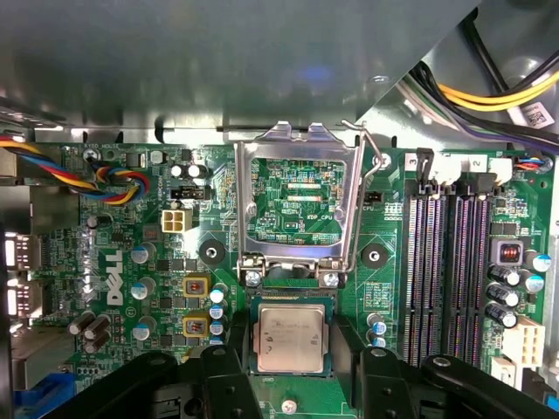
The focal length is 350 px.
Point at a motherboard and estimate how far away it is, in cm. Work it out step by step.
Position in the image: (443, 231)
Edge pixels: (20, 276), (543, 286)
Size in pixels = sqrt((543 - 20)**2 + (286 - 276)**2) = 523 px
Real size ~ 23.9 cm
Depth = focal length * real size / size in pixels = 350 * 23.9 / 523 = 16.0 cm
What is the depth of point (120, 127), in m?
0.165
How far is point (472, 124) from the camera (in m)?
0.145
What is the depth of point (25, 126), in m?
0.159
